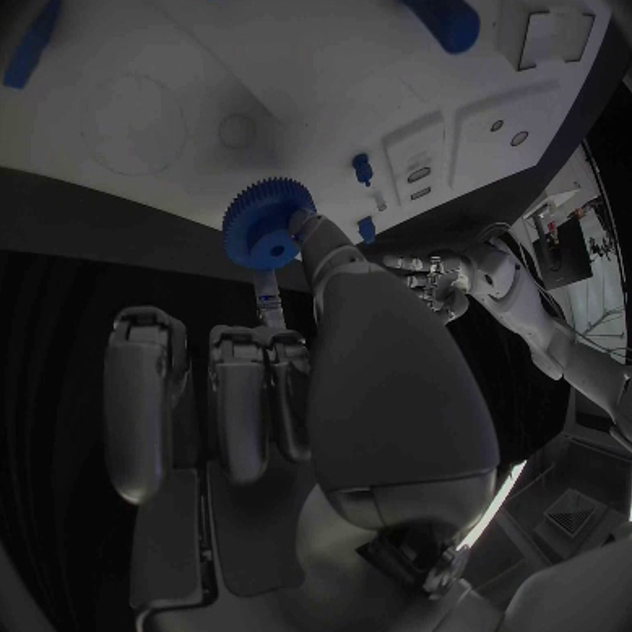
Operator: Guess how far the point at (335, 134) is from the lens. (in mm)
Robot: About 132 mm.
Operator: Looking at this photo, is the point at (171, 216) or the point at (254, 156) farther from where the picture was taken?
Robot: It would be the point at (171, 216).
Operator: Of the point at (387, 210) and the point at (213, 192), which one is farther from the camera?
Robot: The point at (387, 210) lies farther out.
